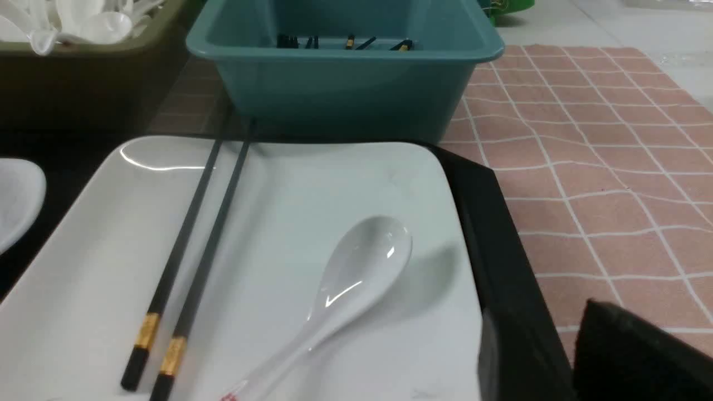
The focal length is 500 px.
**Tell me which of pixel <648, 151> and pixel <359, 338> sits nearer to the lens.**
pixel <359, 338>

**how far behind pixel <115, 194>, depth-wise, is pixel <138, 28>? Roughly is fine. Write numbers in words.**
one hundred eight millimetres

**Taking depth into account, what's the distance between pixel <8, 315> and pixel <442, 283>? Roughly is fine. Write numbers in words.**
two hundred thirty-three millimetres

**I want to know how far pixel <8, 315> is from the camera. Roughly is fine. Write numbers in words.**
two hundred sixty millimetres

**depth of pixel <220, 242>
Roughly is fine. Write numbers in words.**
three hundred twenty-three millimetres

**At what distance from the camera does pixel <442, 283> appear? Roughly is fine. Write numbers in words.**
three hundred two millimetres

